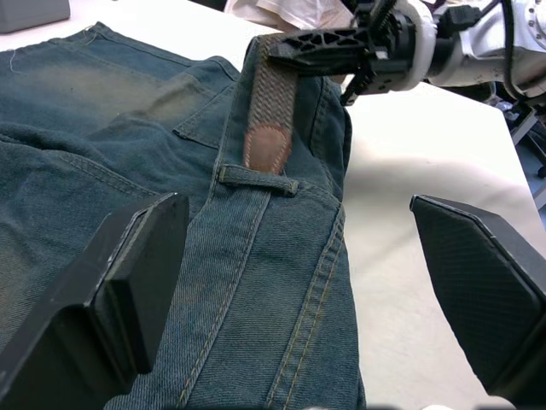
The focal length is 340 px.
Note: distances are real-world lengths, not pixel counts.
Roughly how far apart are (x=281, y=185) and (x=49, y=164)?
6.16 inches

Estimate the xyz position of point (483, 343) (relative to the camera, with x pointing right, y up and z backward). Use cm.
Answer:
(4.5, -3.0, -7.0)

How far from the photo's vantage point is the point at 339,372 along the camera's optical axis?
0.526ft

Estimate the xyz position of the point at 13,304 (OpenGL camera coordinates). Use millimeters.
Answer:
(-129, -50, -166)

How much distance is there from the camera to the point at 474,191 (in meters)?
0.356

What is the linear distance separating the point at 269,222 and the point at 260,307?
5.5 centimetres

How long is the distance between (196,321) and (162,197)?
0.104 metres

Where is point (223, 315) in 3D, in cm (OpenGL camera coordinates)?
(-2.5, -5.7, -17.2)

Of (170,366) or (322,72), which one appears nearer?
(170,366)

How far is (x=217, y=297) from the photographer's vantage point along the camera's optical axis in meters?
0.178

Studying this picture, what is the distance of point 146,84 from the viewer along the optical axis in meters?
0.360

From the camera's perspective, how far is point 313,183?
25.5 centimetres

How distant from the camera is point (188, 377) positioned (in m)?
0.149

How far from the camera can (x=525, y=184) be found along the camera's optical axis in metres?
0.396

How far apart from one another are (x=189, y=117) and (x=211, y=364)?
237mm

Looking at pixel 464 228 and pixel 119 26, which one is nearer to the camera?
pixel 464 228

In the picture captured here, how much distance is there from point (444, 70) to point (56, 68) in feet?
1.238

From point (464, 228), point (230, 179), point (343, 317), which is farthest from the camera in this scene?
point (230, 179)

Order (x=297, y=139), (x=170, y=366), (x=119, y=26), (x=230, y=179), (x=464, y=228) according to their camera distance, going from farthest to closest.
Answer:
(x=119, y=26), (x=297, y=139), (x=230, y=179), (x=170, y=366), (x=464, y=228)

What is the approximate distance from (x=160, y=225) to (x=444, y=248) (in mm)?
69

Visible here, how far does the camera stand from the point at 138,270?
64 mm

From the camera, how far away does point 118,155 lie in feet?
0.821

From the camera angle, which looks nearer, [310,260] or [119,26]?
[310,260]
